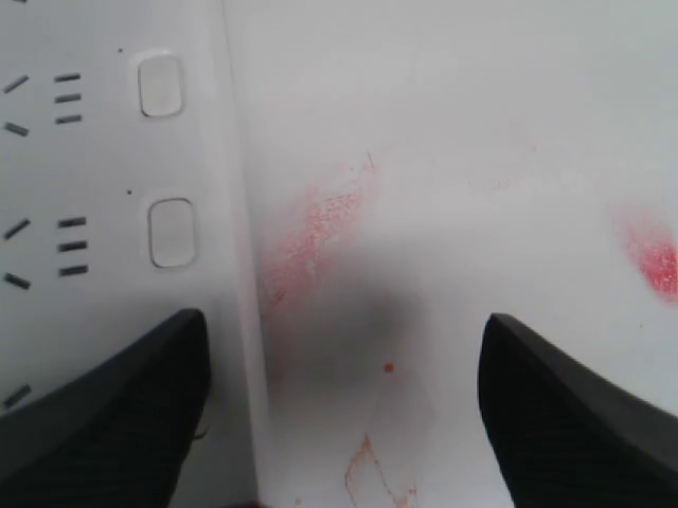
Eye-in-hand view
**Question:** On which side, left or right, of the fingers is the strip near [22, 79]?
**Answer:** Left, I think.

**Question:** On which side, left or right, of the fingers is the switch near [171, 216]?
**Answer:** Left, I think.

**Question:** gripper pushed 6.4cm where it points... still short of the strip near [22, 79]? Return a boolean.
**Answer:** False

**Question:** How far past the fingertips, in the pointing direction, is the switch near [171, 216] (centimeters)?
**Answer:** Around 2.4cm forward.

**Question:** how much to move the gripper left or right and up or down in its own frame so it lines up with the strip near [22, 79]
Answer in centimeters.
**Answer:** You'd move 8.3cm left and 6.3cm up.

